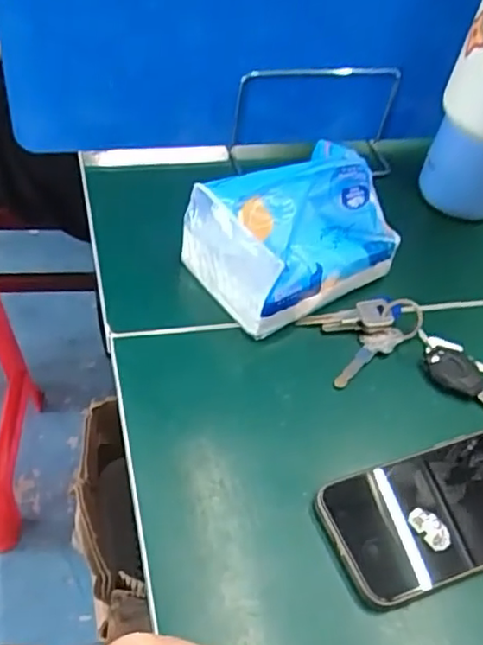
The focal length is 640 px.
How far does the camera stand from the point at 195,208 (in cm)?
47.1

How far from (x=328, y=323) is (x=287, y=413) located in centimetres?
9.3

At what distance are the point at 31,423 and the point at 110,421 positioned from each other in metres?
0.356

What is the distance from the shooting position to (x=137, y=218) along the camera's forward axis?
54.0 cm

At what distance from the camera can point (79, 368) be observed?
4.496ft

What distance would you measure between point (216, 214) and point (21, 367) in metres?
0.781

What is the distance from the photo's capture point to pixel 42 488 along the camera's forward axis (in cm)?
114.7

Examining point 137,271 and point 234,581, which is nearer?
point 234,581

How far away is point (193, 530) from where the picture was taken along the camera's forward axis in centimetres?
36.5

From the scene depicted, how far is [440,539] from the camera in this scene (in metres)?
0.370

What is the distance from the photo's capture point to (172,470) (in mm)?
395

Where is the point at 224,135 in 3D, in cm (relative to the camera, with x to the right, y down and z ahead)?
(-1.7, -17.4, 62.2)

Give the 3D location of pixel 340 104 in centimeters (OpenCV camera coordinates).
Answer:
(9.1, -19.9, 61.8)

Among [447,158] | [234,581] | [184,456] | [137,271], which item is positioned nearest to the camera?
[234,581]

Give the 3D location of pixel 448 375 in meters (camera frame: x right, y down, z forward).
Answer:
(0.148, 0.039, 0.462)

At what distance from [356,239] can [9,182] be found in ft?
2.132

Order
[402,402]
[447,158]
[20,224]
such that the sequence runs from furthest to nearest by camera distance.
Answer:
[20,224] → [447,158] → [402,402]

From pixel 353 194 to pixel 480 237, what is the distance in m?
0.199

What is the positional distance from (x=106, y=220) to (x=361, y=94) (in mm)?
262

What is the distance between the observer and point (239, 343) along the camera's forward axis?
0.469 meters

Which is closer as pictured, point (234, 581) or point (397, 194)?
point (234, 581)

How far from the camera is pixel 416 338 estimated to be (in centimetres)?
48.5
